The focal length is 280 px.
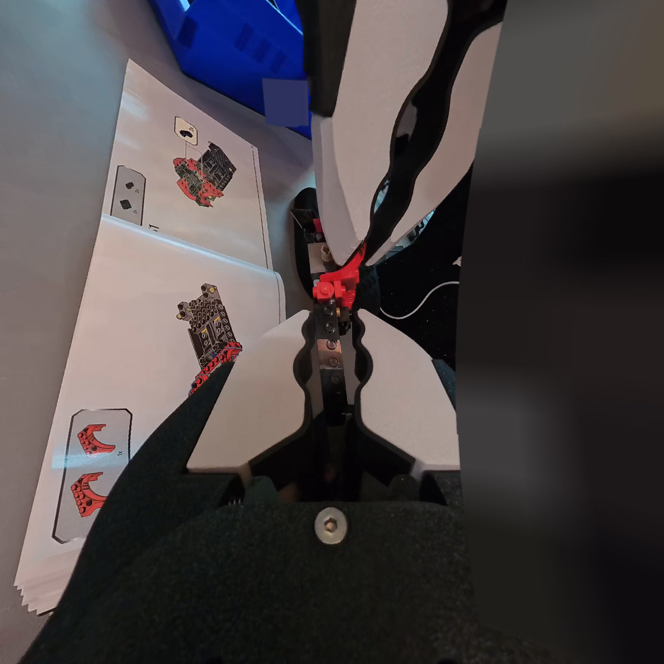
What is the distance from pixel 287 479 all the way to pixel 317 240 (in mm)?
107

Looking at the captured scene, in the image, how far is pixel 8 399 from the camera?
120 millimetres

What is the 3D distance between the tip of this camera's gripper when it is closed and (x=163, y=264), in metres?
0.129

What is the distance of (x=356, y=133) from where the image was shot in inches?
3.42

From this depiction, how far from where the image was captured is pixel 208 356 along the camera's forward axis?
7.40 inches

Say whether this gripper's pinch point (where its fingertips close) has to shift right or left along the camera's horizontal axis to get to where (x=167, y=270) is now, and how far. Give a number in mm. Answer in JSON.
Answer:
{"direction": "left", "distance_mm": 113}

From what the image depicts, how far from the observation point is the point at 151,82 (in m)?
0.259

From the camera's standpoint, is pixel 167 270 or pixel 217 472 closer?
pixel 217 472

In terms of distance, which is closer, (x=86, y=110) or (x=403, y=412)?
(x=403, y=412)

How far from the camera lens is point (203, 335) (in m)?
0.190

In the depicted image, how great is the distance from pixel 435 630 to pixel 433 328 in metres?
0.283

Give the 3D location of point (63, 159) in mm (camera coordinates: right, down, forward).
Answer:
(-170, -109, 176)

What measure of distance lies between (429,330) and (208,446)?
276 mm

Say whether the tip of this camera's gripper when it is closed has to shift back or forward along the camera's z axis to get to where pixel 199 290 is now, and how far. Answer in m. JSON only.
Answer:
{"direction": "forward", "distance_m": 0.056}

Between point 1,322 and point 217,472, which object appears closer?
point 217,472

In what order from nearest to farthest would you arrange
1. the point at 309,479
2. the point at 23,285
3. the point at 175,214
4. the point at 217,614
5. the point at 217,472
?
the point at 217,614, the point at 217,472, the point at 309,479, the point at 23,285, the point at 175,214

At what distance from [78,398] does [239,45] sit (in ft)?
1.190

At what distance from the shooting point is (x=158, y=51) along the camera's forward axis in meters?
0.286

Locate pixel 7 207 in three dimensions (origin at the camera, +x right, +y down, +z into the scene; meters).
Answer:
(-0.171, -0.066, 0.147)

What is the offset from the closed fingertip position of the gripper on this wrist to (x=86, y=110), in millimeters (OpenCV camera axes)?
(-177, -152, 57)

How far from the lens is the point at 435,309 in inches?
12.01

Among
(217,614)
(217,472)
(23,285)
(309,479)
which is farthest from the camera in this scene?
(23,285)

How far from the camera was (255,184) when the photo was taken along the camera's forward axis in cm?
30.5

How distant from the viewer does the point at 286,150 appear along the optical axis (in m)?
0.387

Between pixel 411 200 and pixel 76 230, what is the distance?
19.1 cm

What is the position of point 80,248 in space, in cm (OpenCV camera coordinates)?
(-14.7, -4.8, 16.2)

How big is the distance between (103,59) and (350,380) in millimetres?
348
